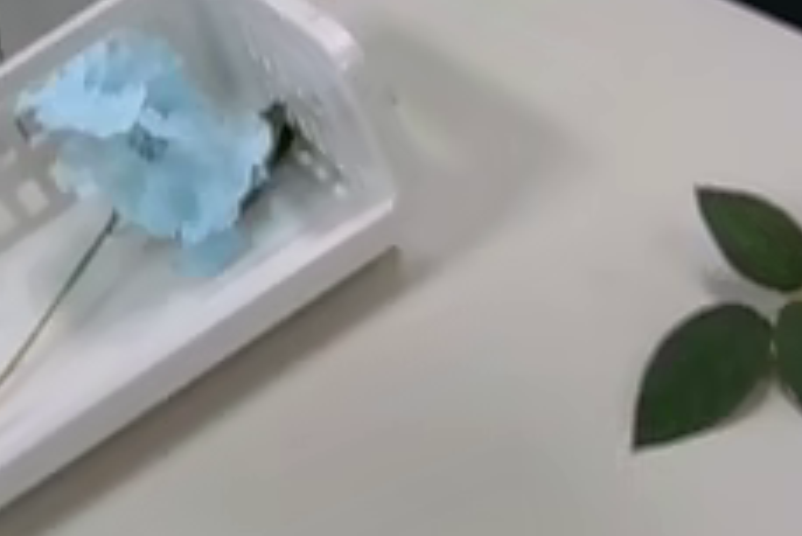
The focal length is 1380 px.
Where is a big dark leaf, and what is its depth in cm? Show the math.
Position in the image: (712, 369)
Opposite edges: (633, 444), (762, 316)
Apparent span = √((762 - 633)² + (444 - 316)²) = 182 px
True span ≈ 7.4 cm
Depth = focal length · true span / apparent span = 1380 · 7.4 / 182 = 56.1 cm
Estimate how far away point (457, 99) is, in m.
0.814
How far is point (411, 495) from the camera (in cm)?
58.7
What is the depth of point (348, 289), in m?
0.720
